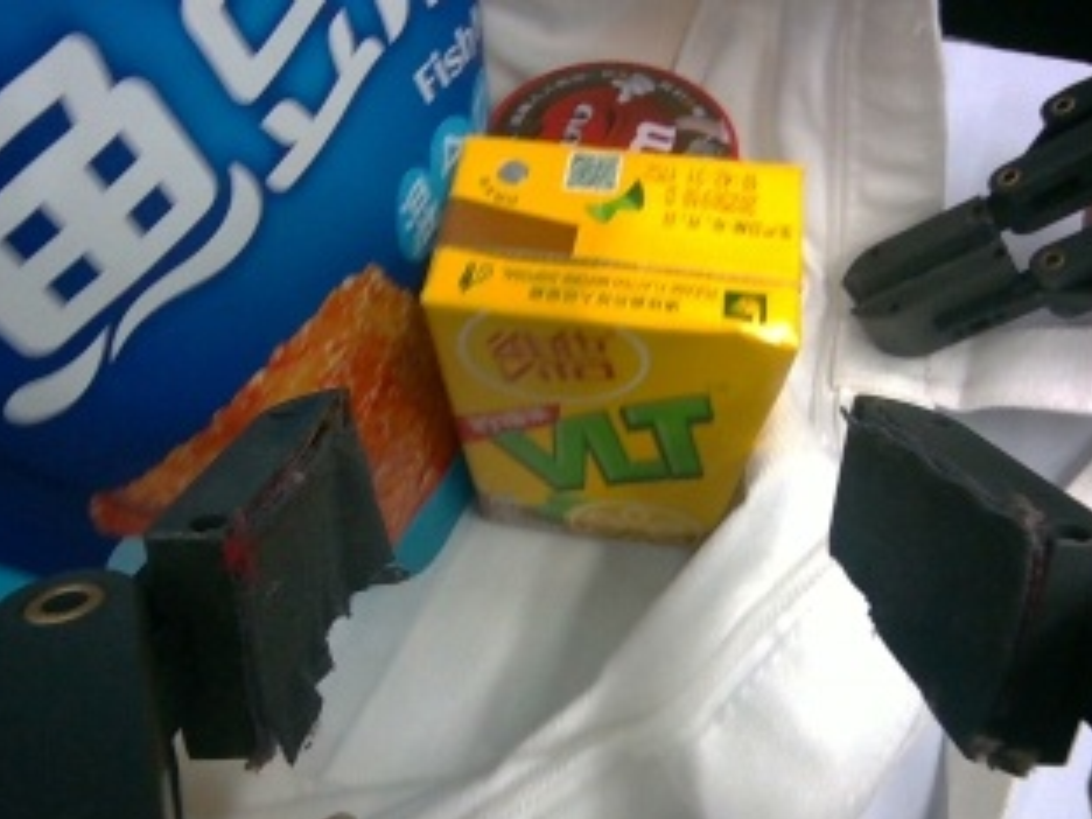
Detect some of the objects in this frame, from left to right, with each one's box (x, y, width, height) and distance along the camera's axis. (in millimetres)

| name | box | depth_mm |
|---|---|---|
| yellow juice box | [424, 136, 378, 406] | 127 |
| red round container | [490, 63, 248, 95] | 191 |

